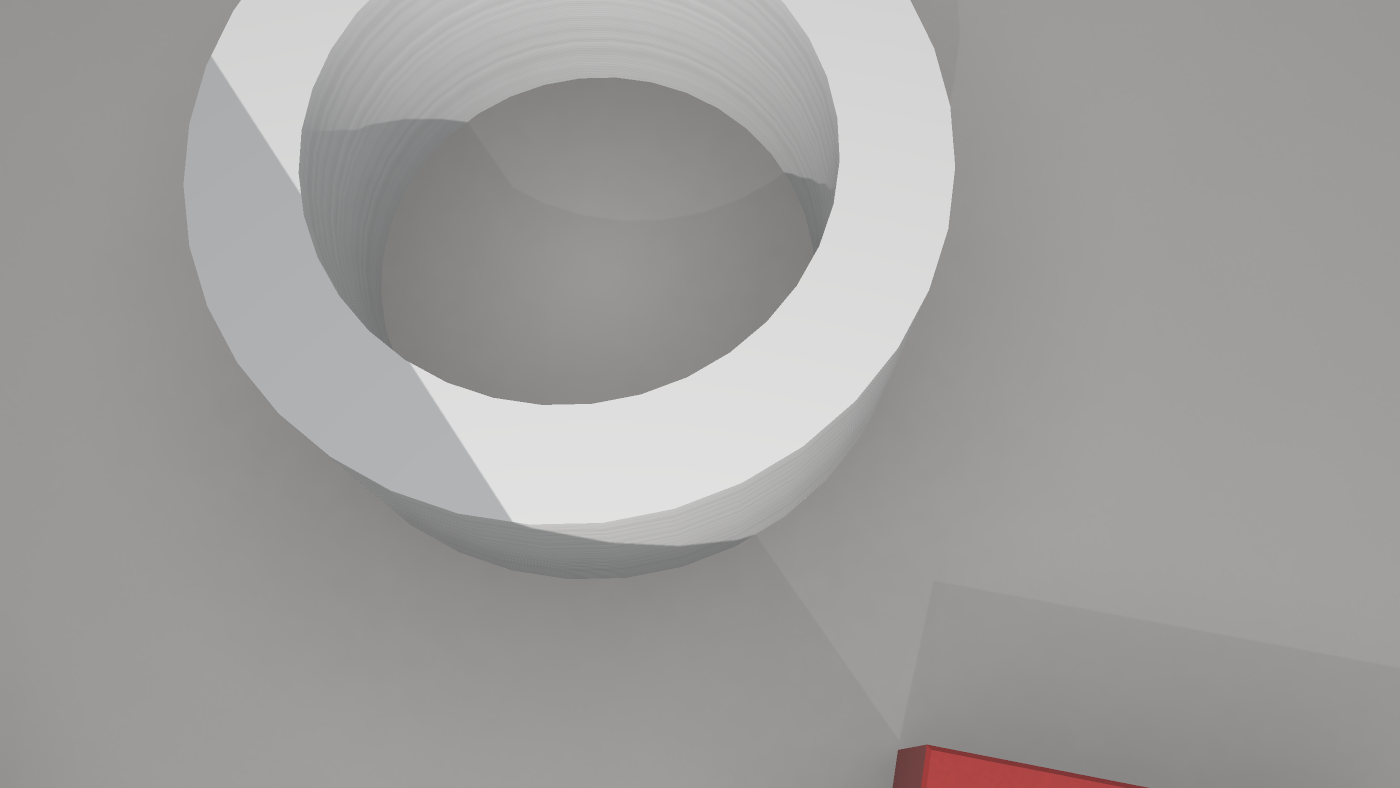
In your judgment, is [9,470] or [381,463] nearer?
[381,463]

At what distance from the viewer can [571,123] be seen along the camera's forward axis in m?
0.24

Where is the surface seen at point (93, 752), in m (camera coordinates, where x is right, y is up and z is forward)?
(-0.096, -0.057, 0.212)

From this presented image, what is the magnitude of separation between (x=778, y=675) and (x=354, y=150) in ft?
0.35

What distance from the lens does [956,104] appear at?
0.24m

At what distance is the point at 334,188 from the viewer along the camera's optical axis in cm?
20.5

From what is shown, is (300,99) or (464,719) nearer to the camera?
(300,99)

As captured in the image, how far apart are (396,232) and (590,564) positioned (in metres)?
0.07

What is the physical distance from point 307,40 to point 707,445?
83mm

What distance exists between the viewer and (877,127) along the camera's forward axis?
188mm

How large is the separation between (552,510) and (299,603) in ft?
0.22

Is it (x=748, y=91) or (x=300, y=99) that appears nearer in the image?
(x=300, y=99)

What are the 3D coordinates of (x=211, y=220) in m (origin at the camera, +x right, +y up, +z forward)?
(-0.068, 0.024, 0.185)

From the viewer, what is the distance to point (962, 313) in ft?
0.76

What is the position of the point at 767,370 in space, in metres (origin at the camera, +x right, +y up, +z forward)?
(0.009, 0.003, 0.178)

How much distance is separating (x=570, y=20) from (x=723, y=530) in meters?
0.09

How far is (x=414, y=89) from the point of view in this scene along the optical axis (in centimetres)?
22.1

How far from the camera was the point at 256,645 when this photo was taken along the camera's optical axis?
216 millimetres

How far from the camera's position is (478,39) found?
0.729 feet

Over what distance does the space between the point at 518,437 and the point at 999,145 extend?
0.369 feet

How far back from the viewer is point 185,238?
9.30 inches
